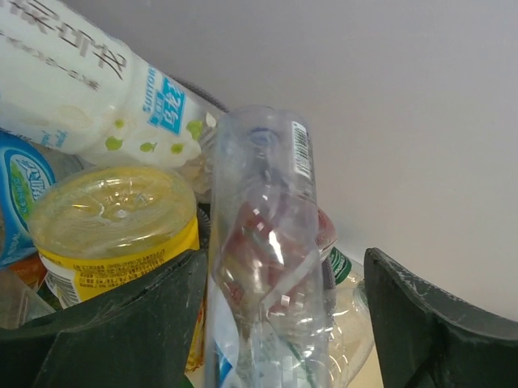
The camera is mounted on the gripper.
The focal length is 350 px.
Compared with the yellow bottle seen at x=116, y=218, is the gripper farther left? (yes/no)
No
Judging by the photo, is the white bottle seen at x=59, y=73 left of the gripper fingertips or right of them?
Left
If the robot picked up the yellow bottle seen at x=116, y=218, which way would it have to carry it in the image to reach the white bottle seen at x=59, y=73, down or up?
Up
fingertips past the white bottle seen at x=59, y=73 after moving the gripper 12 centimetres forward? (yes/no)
Yes
